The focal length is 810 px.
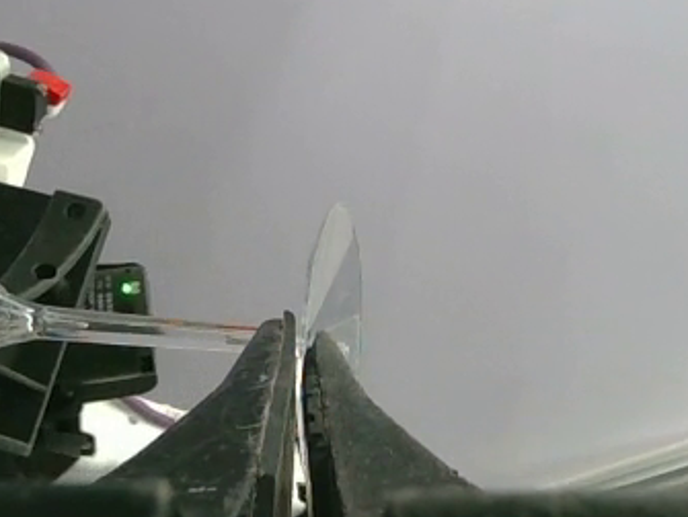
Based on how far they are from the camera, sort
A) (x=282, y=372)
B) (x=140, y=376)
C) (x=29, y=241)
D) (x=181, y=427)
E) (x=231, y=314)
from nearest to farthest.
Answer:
(x=181, y=427) → (x=282, y=372) → (x=29, y=241) → (x=140, y=376) → (x=231, y=314)

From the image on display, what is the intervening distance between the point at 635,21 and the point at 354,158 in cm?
30.8

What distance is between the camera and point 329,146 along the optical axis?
81.4 centimetres

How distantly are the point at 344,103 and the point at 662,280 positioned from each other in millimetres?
386

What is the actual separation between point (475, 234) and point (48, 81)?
0.562 metres

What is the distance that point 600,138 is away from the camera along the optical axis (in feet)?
2.705

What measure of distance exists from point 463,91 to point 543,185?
0.424ft

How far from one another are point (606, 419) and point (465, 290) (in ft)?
0.721

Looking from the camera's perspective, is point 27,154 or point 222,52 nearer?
point 27,154

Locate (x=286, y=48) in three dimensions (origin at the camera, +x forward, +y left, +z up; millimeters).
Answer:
(786, 57, 208)

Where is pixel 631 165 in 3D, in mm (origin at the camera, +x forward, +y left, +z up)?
(833, -294, 96)

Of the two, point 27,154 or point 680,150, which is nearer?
point 27,154

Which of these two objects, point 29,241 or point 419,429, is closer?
point 29,241

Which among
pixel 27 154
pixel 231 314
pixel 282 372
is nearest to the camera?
pixel 282 372

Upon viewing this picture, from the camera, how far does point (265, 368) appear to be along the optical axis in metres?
0.113

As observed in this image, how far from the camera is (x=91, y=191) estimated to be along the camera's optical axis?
82.0 centimetres

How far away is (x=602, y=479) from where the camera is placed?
0.897 metres

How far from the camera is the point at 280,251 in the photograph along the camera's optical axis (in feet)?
2.756

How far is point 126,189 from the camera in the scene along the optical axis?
0.820 meters

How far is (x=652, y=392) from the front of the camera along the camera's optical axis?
35.38 inches

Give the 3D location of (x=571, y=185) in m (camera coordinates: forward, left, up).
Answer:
(0.836, -0.234, 0.076)

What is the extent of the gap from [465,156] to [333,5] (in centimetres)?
20.1

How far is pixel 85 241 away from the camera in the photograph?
0.307 metres
